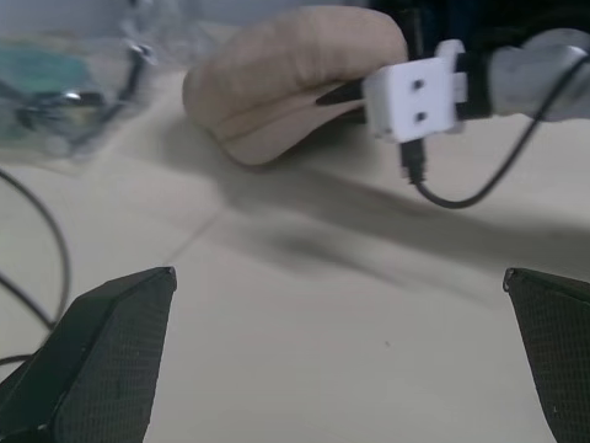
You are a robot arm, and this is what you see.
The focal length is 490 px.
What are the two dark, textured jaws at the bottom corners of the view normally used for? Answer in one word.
Gripping
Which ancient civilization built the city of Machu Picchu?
The Inca built Machu Picchu.
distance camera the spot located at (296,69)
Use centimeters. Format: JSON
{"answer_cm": 41.6}
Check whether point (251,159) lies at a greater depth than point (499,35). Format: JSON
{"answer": true}
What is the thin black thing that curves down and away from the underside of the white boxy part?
A black cable
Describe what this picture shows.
A pale work surface with a beige rounded object, a white and grey device with a black cable, and a clear plastic bag, seen between two dark gripper fingers.
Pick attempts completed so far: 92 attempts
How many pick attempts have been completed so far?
92 attempts
